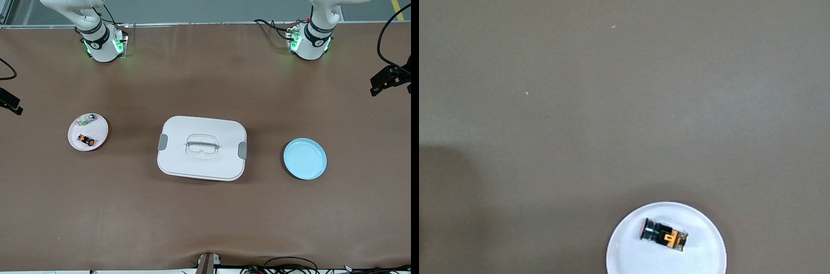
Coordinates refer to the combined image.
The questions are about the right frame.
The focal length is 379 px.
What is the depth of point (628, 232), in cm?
58.8
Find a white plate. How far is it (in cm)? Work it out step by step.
Pixel: (634, 268)
Endpoints: (605, 260), (726, 260)
Span in the image = 726 - 605 = 121 px
True span ~ 18.6 cm
Depth = focal length * true span / span in the image = 379 * 18.6 / 121 = 58.3 cm
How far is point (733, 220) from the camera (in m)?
0.589
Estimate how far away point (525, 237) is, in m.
0.592
